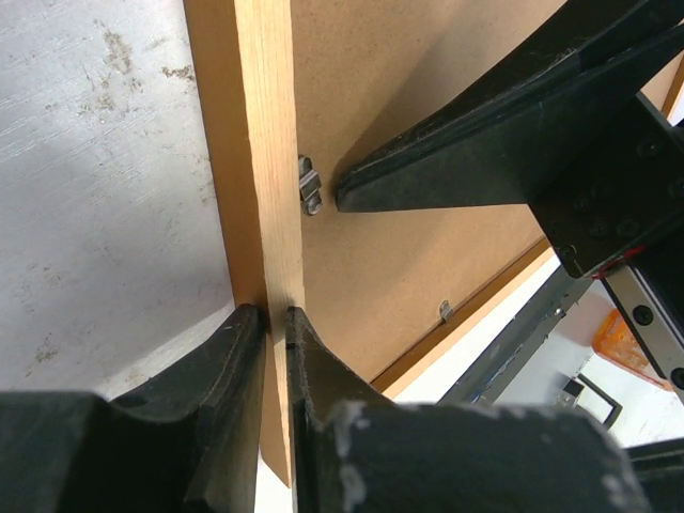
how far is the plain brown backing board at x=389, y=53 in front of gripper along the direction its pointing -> 0.065m
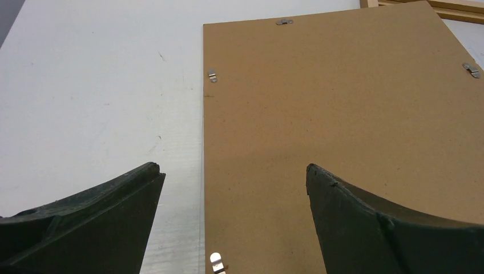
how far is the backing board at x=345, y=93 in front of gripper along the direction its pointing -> 0.131m
